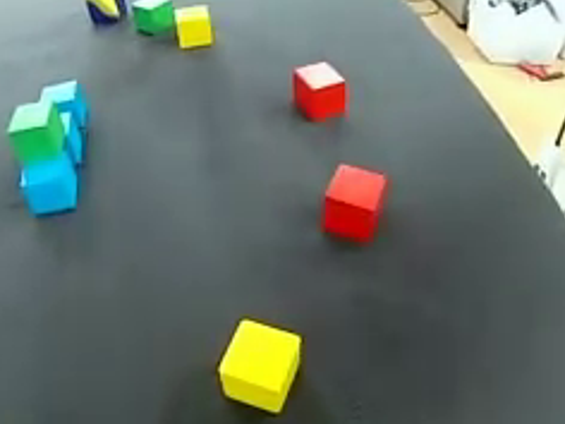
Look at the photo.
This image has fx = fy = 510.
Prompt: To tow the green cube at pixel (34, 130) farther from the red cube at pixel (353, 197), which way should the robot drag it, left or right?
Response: left

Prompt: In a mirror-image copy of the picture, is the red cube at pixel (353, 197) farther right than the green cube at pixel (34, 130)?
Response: no

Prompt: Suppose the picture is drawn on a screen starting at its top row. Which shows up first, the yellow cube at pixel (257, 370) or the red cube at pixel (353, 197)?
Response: the red cube

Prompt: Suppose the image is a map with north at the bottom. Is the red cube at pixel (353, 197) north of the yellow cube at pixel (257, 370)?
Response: no

